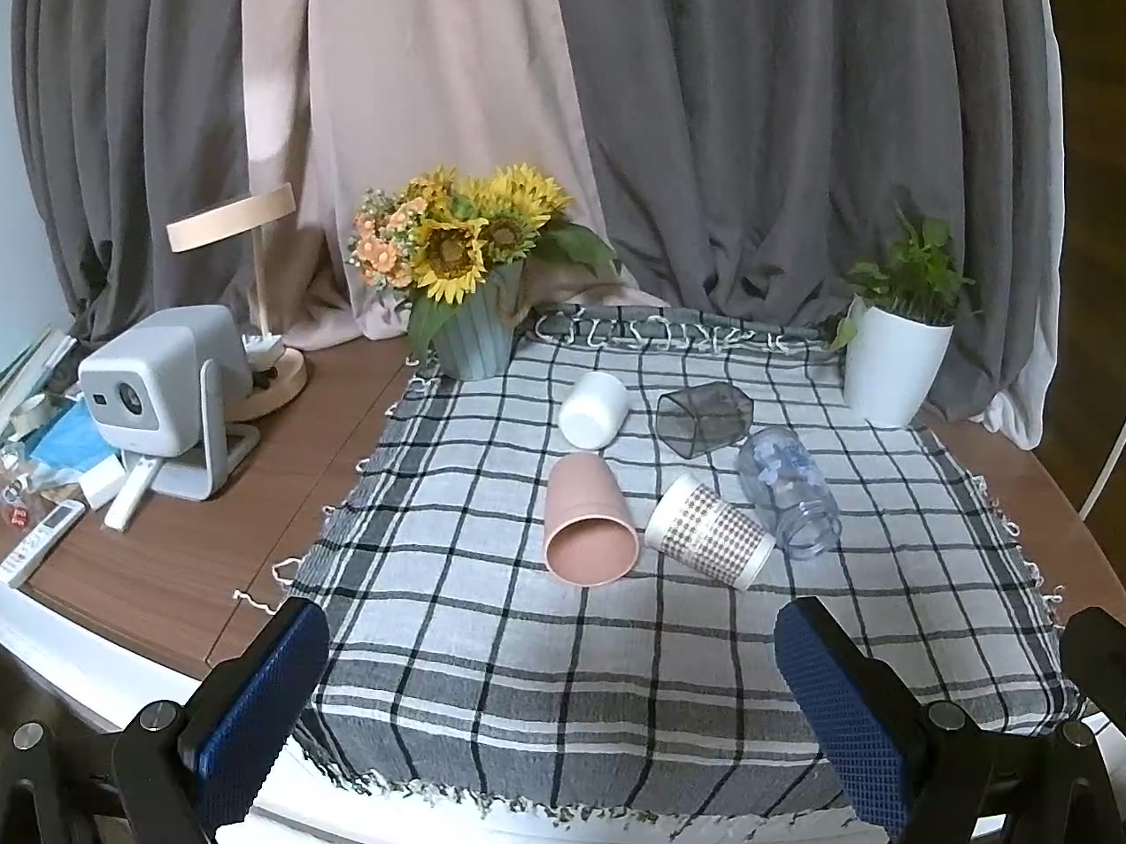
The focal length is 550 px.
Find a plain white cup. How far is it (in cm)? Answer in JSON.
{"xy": [594, 409], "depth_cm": 55.6}
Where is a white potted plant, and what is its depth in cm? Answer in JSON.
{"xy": [899, 369], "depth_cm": 56.1}
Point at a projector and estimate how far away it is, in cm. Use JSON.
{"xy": [160, 387], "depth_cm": 42.5}
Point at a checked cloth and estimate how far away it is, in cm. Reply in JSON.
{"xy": [647, 661], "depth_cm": 36.9}
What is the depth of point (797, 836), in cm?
41.4
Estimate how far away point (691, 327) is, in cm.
76.8
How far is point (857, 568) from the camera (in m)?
0.426
